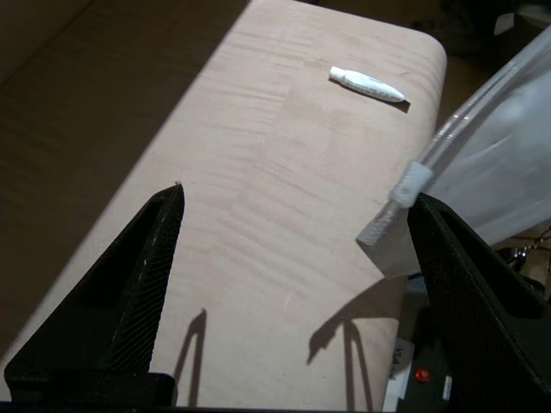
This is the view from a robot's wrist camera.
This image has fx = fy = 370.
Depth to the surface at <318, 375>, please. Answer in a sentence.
Along the camera's viewing axis, the surface at <318, 375> is 21.0 cm out.

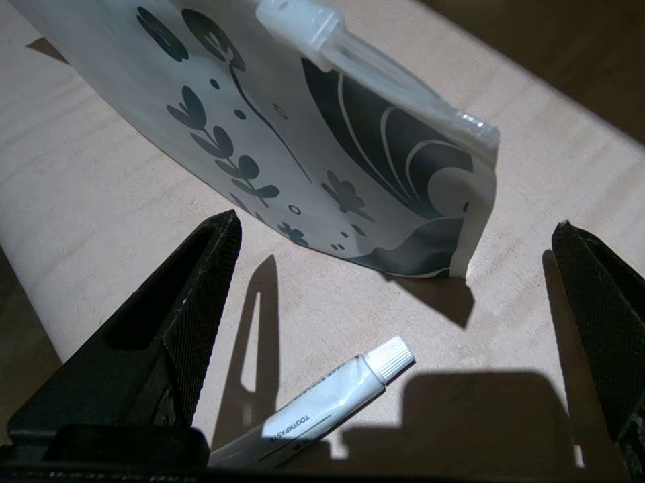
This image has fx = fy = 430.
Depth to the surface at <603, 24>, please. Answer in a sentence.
Along the camera's viewing axis, the surface at <603, 24> is 16.5 cm out.

